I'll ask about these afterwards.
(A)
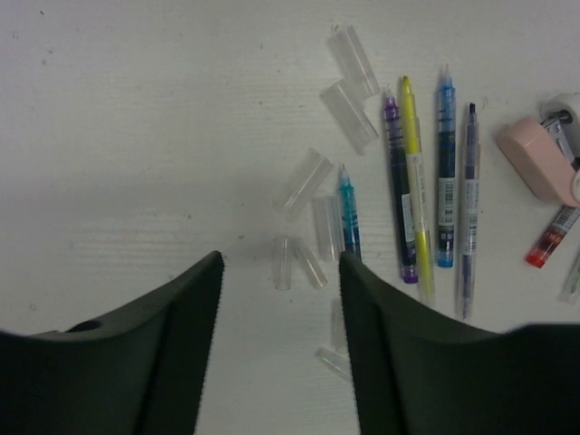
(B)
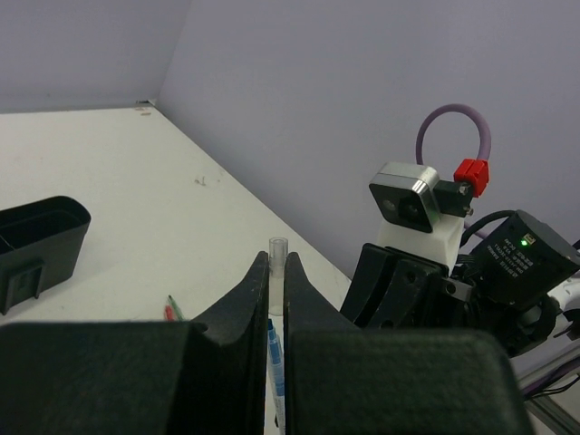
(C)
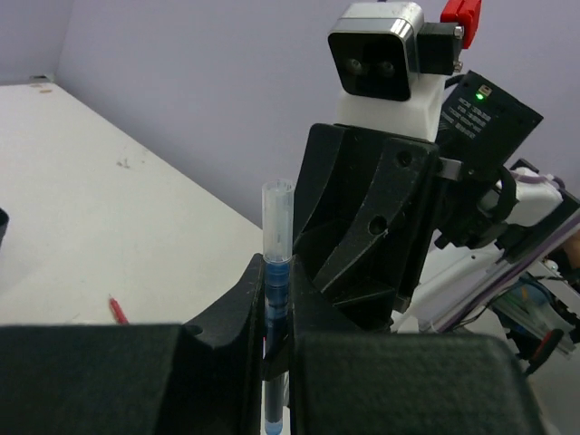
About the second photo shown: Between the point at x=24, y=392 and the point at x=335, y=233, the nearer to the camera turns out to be the point at x=24, y=392.
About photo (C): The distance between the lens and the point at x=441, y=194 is 181 millimeters.
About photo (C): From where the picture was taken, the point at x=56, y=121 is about 655 millimeters away.
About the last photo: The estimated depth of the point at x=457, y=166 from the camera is 170 millimeters.
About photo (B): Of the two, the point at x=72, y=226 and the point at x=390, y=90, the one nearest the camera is the point at x=72, y=226.
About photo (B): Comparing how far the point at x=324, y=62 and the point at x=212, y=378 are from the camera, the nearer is the point at x=212, y=378.
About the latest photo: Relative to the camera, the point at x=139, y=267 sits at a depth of 514 millimeters.
